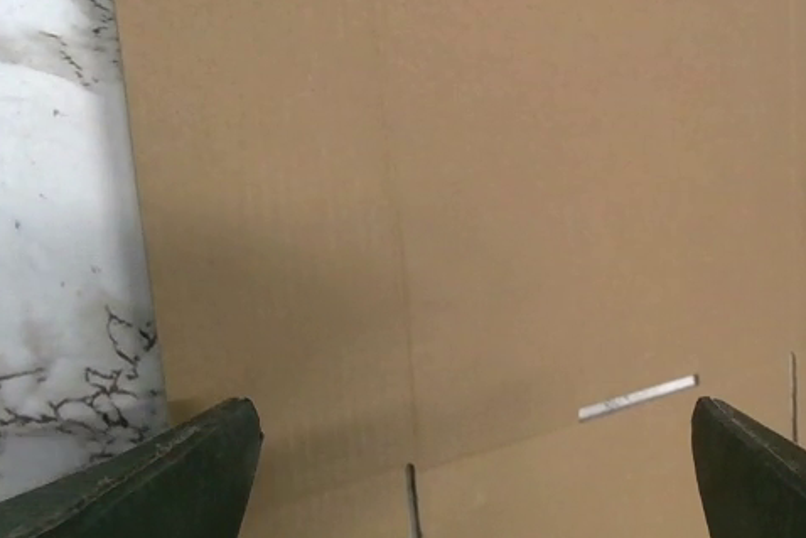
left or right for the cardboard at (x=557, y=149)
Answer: right
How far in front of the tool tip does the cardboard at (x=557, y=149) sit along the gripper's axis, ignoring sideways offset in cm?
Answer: 10
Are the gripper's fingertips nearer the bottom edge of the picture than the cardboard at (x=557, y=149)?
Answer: yes
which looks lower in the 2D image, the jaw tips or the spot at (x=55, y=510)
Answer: the spot at (x=55, y=510)
